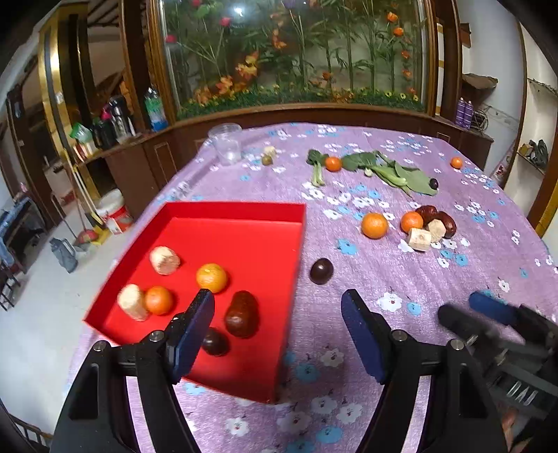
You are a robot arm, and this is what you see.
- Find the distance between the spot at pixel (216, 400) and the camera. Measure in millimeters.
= 141
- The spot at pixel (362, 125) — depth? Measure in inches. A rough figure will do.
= 46
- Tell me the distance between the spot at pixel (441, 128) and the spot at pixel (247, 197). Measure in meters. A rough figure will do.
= 1.53
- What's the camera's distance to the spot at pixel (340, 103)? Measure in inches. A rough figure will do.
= 44
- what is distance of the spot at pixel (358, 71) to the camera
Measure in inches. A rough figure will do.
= 40
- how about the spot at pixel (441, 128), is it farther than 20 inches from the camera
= yes
